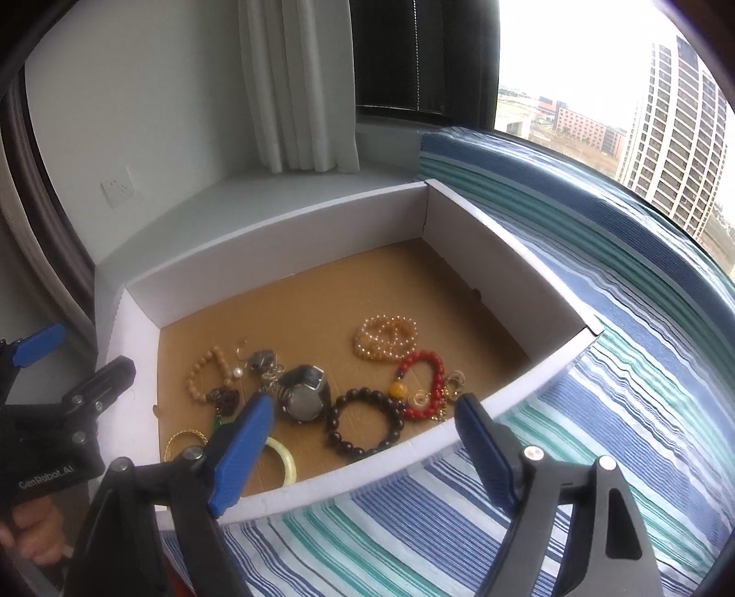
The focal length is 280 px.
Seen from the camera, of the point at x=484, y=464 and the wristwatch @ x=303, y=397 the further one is the wristwatch @ x=303, y=397.
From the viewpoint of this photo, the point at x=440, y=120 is 57.6 cm away.
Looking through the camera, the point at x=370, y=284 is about 37.8 cm away.
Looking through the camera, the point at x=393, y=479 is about 22.3 cm away.
